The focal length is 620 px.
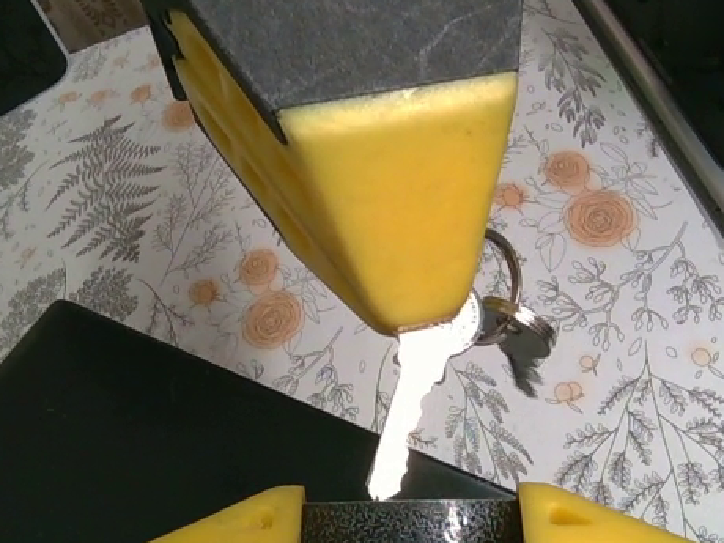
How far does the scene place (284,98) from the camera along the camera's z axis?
0.082m

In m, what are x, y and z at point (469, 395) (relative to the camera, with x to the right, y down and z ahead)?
(0.057, 0.065, 0.316)

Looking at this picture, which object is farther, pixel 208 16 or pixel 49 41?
pixel 49 41

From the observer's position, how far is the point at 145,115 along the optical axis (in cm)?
51.2

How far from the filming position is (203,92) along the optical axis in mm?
111

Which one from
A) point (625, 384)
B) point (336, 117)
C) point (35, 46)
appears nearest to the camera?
point (336, 117)

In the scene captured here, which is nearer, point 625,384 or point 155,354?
point 155,354

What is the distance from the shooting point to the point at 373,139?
0.084 meters

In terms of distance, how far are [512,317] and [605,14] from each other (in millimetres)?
396

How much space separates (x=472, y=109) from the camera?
8.6cm

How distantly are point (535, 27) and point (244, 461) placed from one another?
41.1 centimetres

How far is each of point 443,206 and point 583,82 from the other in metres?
0.357

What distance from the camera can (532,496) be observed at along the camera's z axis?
0.083 m

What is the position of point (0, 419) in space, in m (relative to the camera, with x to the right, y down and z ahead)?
(-0.076, 0.031, 0.132)

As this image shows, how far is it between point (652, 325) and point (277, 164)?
27.2 cm

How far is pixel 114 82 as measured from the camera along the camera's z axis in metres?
0.548

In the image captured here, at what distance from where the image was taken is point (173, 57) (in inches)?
4.78

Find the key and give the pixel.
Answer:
[408,405]

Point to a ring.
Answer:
(496, 269)
